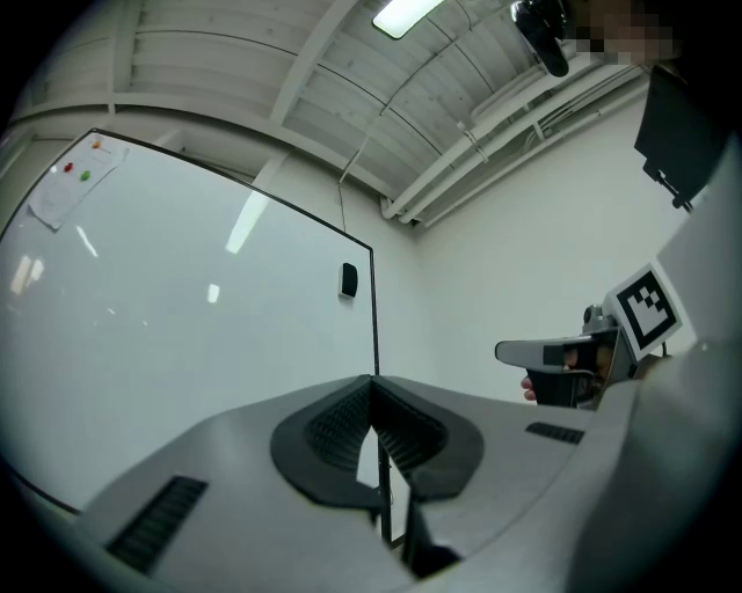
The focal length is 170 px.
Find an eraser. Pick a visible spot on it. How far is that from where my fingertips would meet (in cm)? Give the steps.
Where the fingertips would meet: at (383, 374), depth ≈ 11.0 cm
Eraser: at (348, 279), depth ≈ 55.7 cm
Ahead = object depth − fingertip depth = 55.7 − 11.0 = 44.7 cm
Right of the fingertips ≈ -8.2 cm
Down from the fingertips ≈ -10.1 cm
Distance = √(ahead² + right² + down²) = √(44.7² + (-8.2)² + (-10.1)²) = 46.6 cm
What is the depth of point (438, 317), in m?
1.477
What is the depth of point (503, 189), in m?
1.252
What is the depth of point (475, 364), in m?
1.141
